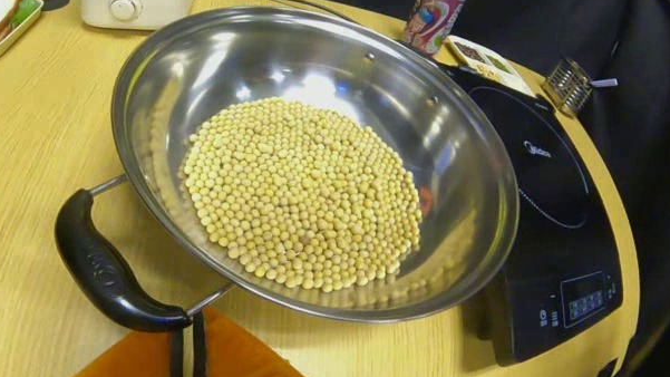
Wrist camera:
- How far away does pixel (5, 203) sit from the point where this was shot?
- 14.5 cm
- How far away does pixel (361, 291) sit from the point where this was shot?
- 19.9 cm
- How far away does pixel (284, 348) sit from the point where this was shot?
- 17.4 cm
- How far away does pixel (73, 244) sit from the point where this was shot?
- 10.5 cm
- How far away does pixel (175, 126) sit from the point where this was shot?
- 21.5 cm
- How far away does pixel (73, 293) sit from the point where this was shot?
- 14.1 cm
